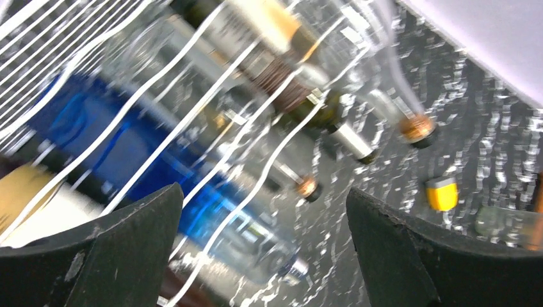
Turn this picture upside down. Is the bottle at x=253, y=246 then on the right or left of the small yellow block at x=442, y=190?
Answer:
Right.
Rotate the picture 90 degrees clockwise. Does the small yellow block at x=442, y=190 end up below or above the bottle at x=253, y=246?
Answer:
Below.
